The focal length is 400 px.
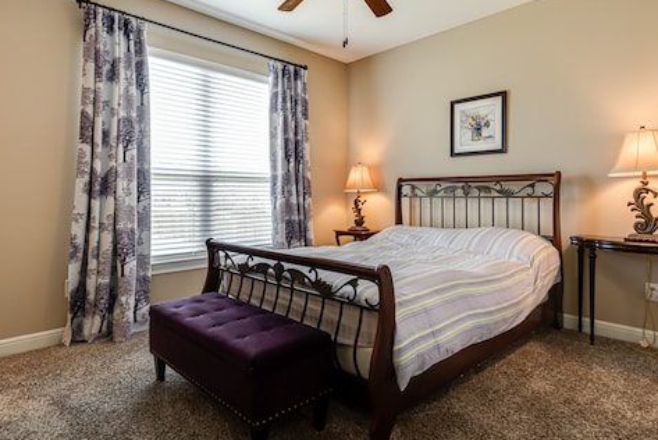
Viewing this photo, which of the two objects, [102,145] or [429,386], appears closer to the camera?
[429,386]

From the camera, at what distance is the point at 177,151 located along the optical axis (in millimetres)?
3684

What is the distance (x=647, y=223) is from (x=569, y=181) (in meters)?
0.67

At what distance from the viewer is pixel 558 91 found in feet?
10.5

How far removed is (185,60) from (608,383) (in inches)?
158

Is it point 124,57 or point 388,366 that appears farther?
point 124,57

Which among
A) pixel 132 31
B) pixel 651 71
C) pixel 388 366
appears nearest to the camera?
pixel 388 366

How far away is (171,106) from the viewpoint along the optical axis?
363 cm

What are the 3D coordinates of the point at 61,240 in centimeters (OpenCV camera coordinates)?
(-194, 14, 310)

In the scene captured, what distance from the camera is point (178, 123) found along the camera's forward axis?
12.1ft

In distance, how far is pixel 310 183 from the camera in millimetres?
4577

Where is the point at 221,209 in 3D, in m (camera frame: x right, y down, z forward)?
(-1.03, -0.11, 4.02)

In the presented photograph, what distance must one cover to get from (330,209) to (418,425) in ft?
10.4

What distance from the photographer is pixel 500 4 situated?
3394mm

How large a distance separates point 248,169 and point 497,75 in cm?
260

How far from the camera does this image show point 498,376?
2469 mm

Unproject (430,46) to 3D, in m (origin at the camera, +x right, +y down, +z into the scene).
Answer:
(1.09, -1.85, 4.12)

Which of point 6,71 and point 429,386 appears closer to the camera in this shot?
point 429,386

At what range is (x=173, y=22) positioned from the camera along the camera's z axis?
11.7ft

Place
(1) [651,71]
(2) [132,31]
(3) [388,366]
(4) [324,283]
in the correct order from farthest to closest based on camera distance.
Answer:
1. (2) [132,31]
2. (1) [651,71]
3. (4) [324,283]
4. (3) [388,366]

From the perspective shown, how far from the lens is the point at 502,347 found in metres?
2.54

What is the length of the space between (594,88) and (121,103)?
12.2 feet

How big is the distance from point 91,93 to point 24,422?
213 cm
